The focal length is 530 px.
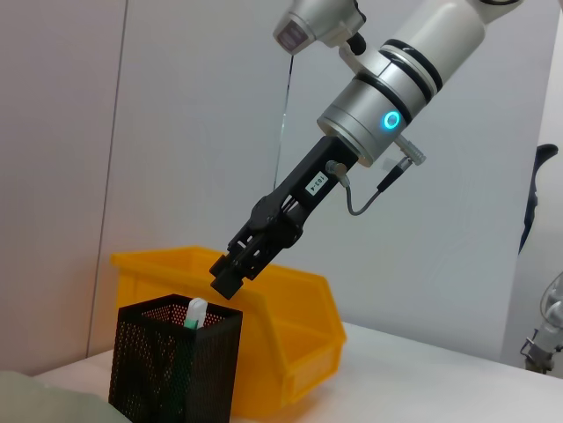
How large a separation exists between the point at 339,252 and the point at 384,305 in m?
0.115

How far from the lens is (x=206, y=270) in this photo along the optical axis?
25.86 inches

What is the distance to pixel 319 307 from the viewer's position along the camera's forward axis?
588 millimetres

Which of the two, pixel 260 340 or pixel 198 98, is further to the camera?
pixel 198 98

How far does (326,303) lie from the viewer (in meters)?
0.586

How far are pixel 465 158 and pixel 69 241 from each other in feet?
1.959

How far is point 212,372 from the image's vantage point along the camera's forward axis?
413 millimetres

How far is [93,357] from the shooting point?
59.7cm

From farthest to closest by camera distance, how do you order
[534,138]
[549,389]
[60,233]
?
1. [534,138]
2. [549,389]
3. [60,233]

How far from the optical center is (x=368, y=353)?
2.433 feet

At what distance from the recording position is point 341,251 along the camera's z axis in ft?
2.996

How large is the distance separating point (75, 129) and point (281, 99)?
0.458 metres

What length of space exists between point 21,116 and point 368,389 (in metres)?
0.459

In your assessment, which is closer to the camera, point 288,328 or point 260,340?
point 260,340

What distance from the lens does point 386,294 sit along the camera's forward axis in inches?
34.92

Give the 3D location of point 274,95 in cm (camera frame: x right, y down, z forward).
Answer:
(-0.1, -20.0, 90.6)

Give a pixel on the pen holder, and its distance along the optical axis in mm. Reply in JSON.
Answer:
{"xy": [176, 366], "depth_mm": 389}

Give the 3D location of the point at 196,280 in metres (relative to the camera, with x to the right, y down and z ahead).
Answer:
(-0.074, 0.063, 0.503)
